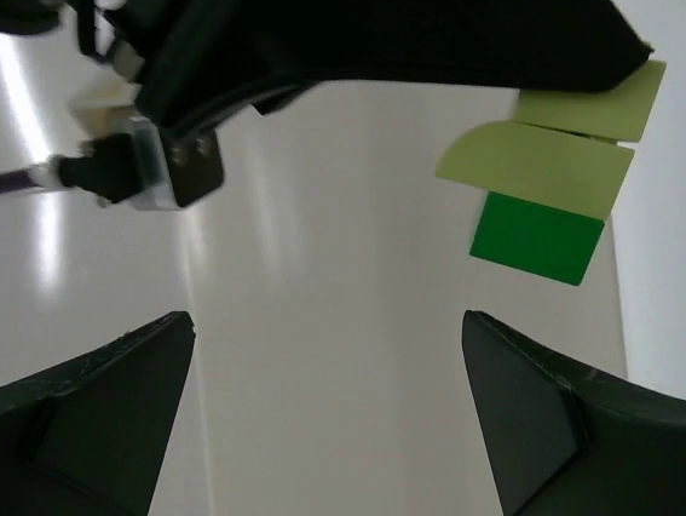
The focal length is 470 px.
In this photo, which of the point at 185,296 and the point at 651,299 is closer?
the point at 651,299

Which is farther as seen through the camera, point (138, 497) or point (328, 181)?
point (328, 181)

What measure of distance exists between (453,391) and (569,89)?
50.9 cm

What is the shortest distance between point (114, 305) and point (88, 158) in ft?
1.728

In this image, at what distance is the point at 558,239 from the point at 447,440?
50.4cm

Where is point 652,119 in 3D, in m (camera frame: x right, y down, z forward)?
(0.308, -0.138, 0.471)

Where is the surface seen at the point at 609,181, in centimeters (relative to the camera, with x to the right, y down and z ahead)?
(7.0, -2.0, 12.3)

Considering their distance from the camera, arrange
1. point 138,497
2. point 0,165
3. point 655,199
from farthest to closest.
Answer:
point 0,165 > point 655,199 > point 138,497

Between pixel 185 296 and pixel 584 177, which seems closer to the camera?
pixel 584 177

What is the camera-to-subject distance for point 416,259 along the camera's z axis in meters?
0.585

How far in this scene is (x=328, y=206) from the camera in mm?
595

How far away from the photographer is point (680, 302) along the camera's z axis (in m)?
0.447

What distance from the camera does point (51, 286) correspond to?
2.121 ft

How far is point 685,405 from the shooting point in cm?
7.3

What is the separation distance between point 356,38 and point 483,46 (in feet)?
0.103

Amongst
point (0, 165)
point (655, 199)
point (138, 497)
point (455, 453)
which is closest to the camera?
point (138, 497)

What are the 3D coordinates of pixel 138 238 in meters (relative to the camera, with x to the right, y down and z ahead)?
(-0.277, -0.027, 0.638)

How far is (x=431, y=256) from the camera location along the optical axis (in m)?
0.584

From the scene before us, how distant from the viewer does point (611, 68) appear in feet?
0.373

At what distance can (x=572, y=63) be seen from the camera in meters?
0.115

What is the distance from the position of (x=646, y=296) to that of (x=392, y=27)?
1.661 ft

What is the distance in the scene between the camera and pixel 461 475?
572mm

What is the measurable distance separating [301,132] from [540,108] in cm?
50.1
